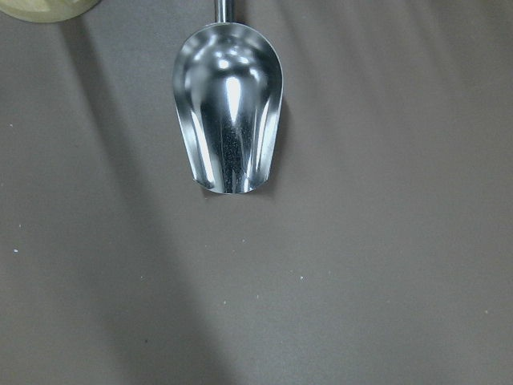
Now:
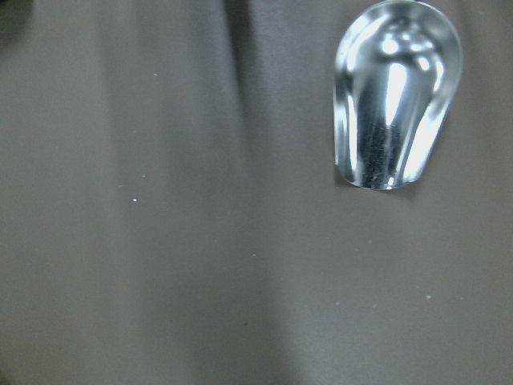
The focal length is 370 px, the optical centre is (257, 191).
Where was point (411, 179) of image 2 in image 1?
[266, 177]
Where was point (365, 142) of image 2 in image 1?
[216, 151]
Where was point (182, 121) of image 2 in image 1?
[47, 165]
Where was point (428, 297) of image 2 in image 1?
[301, 277]
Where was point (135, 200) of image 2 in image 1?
[16, 250]
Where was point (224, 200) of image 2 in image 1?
[104, 231]
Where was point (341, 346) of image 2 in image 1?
[238, 340]
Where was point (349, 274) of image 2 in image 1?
[232, 274]
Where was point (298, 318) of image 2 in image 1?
[195, 324]
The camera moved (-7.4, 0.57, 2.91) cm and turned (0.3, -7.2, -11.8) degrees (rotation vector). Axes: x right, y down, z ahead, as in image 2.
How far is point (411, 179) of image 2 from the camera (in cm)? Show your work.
Same point in image 1: (266, 177)
Lens distortion: small
Without the rotation = (266, 177) rotated by (-0.3, 7.2, 11.8) degrees = (315, 186)
Shift in x = 315 − 411 = -96 px
Pixels from centre = 315 − 257 = 58 px
Depth = (focal length × move right − pixels from centre × move ahead) ÷ shift = (370 × (-7.4) − 58 × 2.91) ÷ (-96) = (-2738 − 168.78) ÷ (-96) = -2906.78 ÷ (-96) = 30.3 cm
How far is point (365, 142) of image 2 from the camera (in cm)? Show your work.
Same point in image 1: (216, 151)
Lens distortion: small
Without the rotation = (216, 151) rotated by (-0.3, 7.2, 11.8) degrees = (271, 150)
Shift in x = 271 − 365 = -94 px
Pixels from centre = 271 − 257 = 14 px
Depth = (focal length × move right − pixels from centre × move ahead) ÷ shift = (370 × (-7.4) − 14 × 2.91) ÷ (-94) = (-2738 − 40.74) ÷ (-94) = -2778.74 ÷ (-94) = 29.6 cm
